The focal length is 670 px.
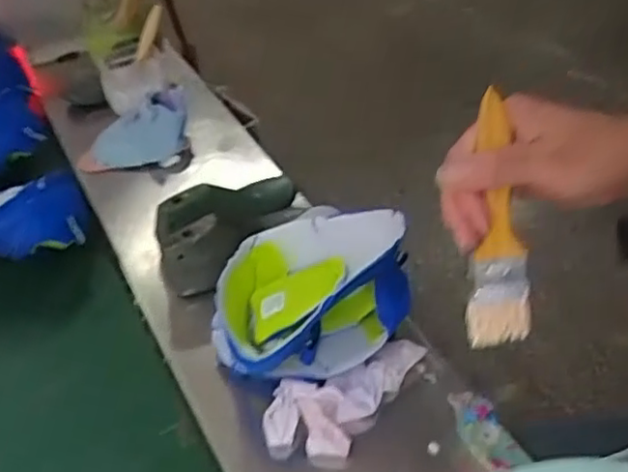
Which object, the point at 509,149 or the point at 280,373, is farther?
the point at 280,373

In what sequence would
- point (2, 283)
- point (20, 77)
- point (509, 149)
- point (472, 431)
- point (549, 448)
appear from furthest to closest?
point (20, 77) → point (2, 283) → point (549, 448) → point (472, 431) → point (509, 149)

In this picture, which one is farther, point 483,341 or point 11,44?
point 11,44

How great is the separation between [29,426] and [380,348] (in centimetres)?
39.9

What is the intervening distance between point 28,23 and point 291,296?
72.6 cm

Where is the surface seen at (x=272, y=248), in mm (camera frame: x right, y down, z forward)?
(-43, 13, 693)

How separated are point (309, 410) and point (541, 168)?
34.3 cm

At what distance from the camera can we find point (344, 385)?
637 millimetres

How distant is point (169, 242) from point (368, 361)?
248 mm

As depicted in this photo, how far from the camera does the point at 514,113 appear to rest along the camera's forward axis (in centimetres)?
38.0

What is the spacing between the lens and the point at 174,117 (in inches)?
36.39

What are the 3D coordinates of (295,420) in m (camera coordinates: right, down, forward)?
(-0.017, 0.169, 0.613)

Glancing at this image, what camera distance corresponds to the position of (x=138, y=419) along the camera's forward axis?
2.542 feet

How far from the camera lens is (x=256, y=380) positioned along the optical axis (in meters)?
0.64

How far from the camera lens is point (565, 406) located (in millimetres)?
1410

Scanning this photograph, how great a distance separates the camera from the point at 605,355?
58.43 inches

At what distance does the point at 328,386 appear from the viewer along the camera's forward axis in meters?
0.62

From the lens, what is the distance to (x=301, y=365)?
2.108 ft

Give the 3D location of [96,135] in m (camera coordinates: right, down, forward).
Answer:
(-0.321, -0.148, 0.985)

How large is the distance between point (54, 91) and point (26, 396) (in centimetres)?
50.7

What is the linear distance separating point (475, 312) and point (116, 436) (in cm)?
51.1

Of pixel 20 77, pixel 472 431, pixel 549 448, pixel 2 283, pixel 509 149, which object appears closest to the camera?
pixel 509 149
